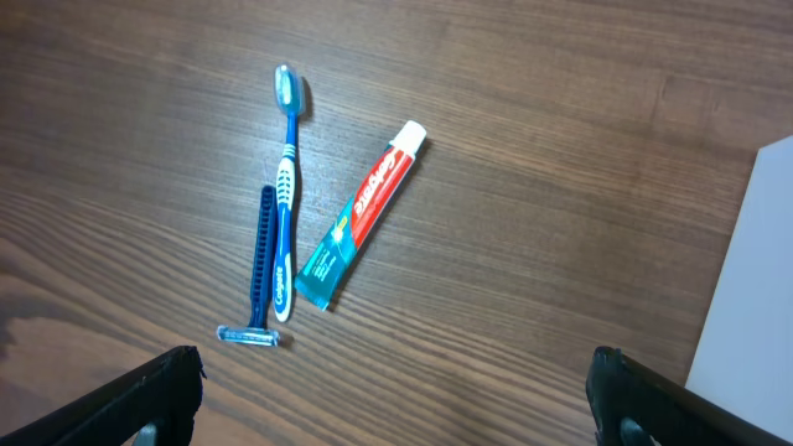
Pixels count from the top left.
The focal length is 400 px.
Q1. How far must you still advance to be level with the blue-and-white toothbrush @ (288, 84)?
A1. Approx. 24.0 centimetres.

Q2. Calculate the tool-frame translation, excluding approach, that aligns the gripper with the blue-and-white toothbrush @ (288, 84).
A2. Left 8.0 centimetres, up 3.4 centimetres.

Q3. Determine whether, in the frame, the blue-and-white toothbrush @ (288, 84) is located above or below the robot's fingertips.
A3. Above.

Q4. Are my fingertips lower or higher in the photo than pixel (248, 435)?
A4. Higher.

